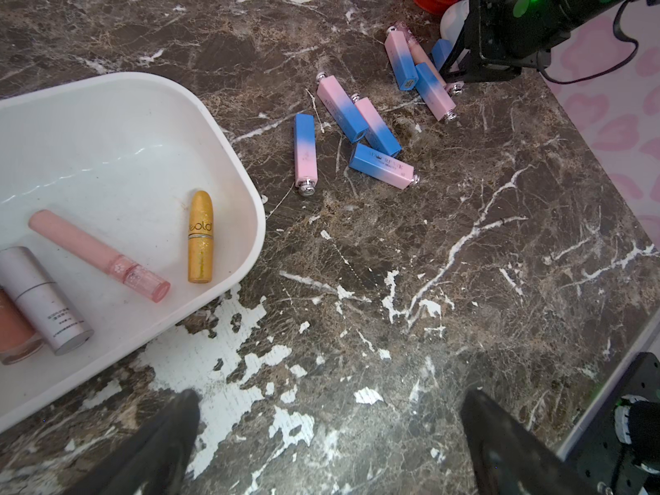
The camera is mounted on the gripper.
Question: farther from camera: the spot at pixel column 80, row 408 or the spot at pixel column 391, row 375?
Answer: The spot at pixel column 391, row 375.

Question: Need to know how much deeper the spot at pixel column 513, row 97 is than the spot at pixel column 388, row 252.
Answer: ~12.5 cm.

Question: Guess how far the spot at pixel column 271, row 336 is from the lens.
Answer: ~24.1 cm.

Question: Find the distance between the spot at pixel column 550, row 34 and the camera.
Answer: ~25.1 cm.

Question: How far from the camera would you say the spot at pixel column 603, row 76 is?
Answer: ~44.3 cm.

